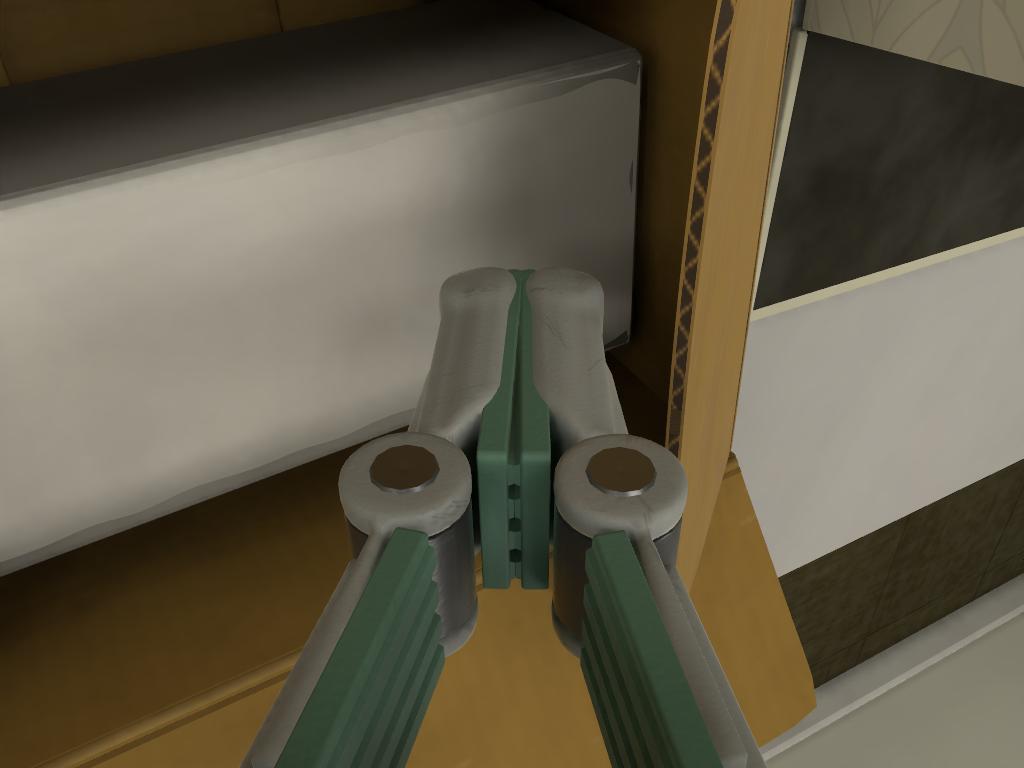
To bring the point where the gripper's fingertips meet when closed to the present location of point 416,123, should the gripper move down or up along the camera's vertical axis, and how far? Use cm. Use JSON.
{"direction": "up", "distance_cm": 4.9}

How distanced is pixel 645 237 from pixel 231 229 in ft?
0.323

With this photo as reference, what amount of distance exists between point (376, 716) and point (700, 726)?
3.1cm

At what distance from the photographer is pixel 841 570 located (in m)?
2.285

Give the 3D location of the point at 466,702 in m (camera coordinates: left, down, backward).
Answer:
(0.009, 0.066, -0.188)

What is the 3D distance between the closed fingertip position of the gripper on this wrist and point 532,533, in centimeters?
3.0

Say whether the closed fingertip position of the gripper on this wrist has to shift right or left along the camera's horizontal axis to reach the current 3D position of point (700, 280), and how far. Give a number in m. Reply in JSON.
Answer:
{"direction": "right", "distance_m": 0.024}

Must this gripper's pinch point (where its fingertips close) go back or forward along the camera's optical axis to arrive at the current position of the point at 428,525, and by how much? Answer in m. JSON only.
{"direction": "back", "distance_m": 0.039}

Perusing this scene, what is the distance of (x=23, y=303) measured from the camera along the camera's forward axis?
15.2cm

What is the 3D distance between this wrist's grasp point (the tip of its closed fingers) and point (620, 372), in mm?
112

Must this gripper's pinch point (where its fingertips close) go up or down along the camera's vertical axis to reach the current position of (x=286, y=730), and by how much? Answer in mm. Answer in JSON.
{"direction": "down", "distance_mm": 30}

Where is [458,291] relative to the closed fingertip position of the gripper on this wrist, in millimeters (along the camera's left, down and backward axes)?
(9, -13, 3)

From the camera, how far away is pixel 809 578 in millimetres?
2223

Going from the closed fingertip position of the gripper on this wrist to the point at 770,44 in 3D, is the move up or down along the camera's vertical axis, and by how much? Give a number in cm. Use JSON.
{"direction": "up", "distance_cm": 5.1}

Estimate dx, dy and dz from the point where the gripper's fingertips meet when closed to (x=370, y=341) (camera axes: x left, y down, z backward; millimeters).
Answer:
(31, -9, -54)

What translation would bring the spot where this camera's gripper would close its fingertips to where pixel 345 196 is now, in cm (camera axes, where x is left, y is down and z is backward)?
(3.3, -3.5, -3.3)

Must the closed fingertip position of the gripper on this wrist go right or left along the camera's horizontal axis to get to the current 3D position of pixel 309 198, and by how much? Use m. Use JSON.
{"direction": "left", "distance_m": 0.039}

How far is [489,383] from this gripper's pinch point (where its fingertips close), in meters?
0.022

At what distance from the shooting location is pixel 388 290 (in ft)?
0.609

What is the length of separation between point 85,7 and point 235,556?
0.396 feet
